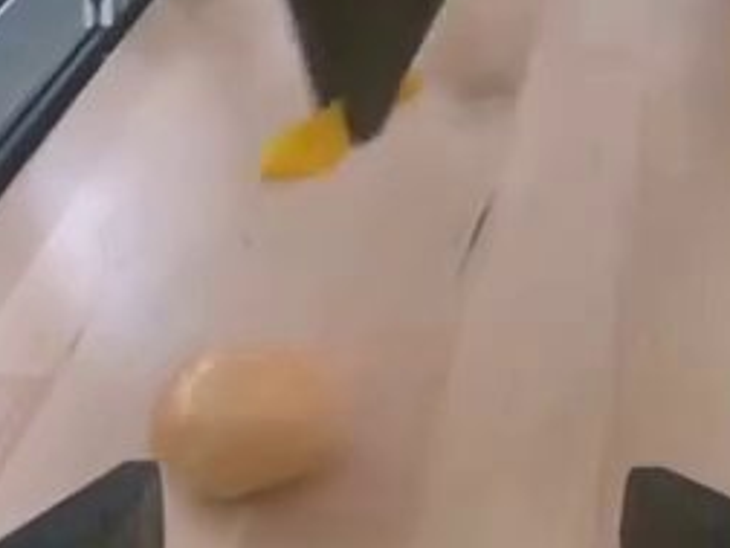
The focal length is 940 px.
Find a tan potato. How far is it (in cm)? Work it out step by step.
Location: (244, 413)
Endpoints: (152, 424), (343, 424)
Size in the image = 343 - 152 = 191 px
Physical size ≈ 5.7 cm
Depth = focal length * physical size / size in the image = 940 * 5.7 / 191 = 28.1 cm
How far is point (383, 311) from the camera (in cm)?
32.1
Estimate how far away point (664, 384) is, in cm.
27.1
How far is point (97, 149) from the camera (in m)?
0.451
